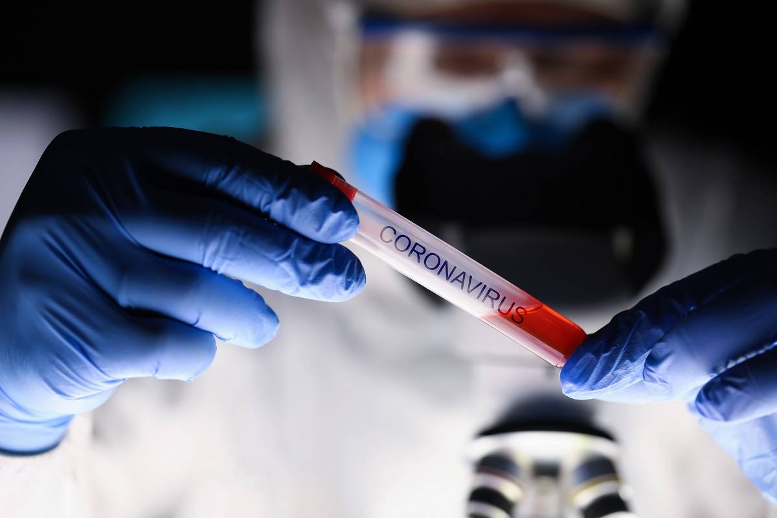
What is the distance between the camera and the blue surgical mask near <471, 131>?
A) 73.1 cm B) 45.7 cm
B)
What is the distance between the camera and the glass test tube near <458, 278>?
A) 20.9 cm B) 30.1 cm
B)
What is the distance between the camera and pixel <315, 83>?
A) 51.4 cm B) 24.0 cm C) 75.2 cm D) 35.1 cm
A)
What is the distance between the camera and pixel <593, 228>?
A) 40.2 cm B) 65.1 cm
A)
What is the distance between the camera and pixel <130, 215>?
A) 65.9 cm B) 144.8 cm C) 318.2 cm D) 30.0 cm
D)
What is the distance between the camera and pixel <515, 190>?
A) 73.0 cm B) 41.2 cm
B)
